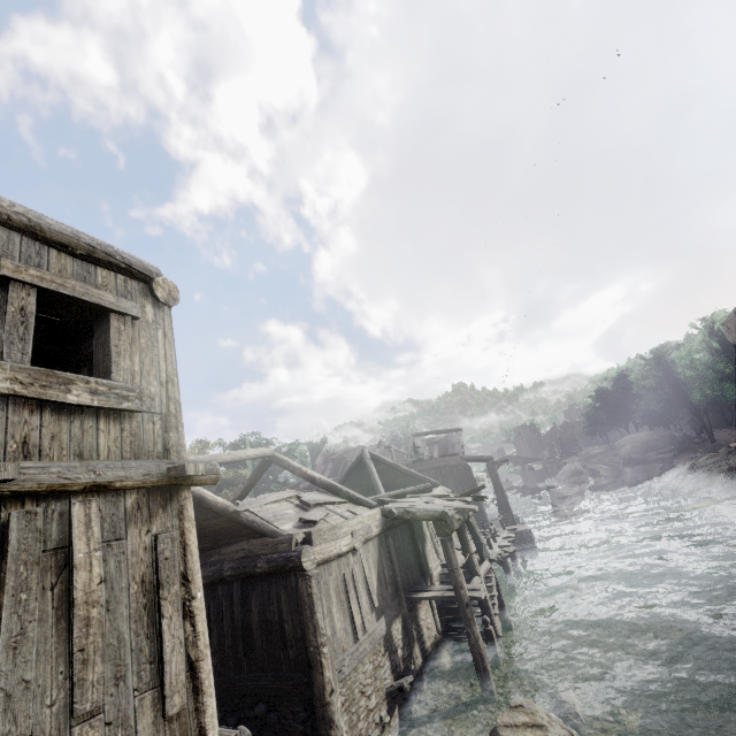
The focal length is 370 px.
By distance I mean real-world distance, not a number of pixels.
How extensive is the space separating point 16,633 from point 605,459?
73746 millimetres

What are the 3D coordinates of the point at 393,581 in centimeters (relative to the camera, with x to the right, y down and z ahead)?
(88, 728, 1255)

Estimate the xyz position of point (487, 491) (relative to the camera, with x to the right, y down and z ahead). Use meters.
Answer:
(22.78, 23.66, 70.44)

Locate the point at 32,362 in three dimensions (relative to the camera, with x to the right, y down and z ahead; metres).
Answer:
(-5.20, -0.08, 5.71)

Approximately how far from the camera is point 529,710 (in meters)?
7.30

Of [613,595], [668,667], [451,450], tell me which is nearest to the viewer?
[668,667]

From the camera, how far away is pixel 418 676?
11.6 m

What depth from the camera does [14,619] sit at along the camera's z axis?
281 cm

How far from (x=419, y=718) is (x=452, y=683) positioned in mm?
1845

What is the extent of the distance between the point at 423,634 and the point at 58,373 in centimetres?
1416

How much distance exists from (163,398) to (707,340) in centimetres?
4271

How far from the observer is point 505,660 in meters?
12.5

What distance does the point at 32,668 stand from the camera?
2.82m

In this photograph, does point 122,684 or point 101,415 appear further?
point 101,415

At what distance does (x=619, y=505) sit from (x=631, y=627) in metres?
23.8

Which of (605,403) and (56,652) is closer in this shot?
(56,652)

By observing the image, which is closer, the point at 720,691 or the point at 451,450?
the point at 720,691

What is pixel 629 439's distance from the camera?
51281mm

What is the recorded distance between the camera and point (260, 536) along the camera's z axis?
9711 millimetres

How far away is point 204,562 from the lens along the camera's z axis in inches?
402

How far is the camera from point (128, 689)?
10.8 feet

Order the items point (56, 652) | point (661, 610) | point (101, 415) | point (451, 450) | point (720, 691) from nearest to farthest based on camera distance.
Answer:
point (56, 652), point (101, 415), point (720, 691), point (661, 610), point (451, 450)

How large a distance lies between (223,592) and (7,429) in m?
8.33
